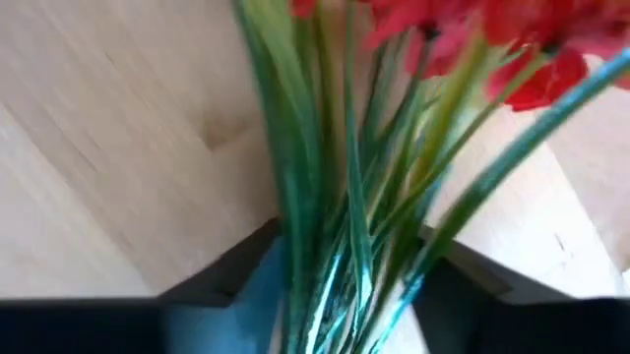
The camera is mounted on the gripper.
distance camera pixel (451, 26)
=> I'd estimate 8.8 centimeters.
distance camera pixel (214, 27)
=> I'd estimate 9.7 centimeters.
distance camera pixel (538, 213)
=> I'd estimate 10.7 centimeters.
